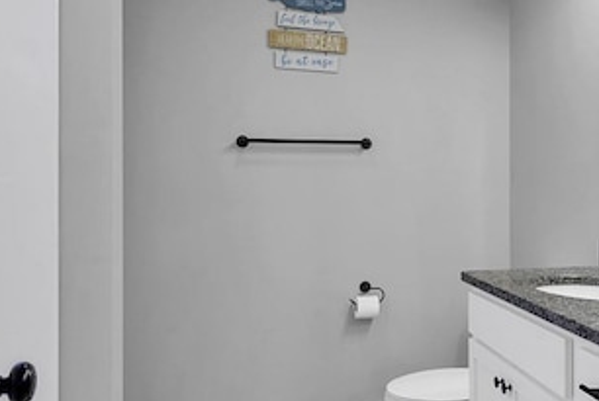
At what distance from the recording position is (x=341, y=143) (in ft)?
9.22

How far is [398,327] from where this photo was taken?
2879 millimetres

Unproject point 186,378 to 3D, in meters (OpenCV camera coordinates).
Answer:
(-0.48, 0.80, 2.80)

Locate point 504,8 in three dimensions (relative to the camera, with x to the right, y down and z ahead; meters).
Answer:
(1.08, -1.01, 2.89)

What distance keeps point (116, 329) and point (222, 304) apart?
114 centimetres

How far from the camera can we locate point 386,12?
2828 mm

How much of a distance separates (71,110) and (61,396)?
0.73 m

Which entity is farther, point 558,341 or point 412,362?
point 412,362

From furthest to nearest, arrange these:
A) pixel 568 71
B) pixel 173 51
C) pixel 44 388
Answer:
pixel 173 51 > pixel 568 71 > pixel 44 388

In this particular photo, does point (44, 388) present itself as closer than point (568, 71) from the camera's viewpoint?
Yes

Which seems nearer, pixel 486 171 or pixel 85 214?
pixel 85 214

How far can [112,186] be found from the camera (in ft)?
5.39

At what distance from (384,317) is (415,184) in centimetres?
68

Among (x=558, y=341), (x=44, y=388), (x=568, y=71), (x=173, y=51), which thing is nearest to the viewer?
(x=558, y=341)

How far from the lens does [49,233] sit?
5.22 ft

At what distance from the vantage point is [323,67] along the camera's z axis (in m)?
2.80

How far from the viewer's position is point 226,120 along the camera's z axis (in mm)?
2783

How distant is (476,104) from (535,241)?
2.53 ft

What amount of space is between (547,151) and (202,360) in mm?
1847

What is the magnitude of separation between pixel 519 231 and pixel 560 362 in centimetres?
158

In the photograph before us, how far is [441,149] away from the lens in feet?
9.46

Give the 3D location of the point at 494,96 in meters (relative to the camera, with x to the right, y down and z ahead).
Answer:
(1.02, -0.54, 2.90)

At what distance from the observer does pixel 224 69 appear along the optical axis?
2774mm
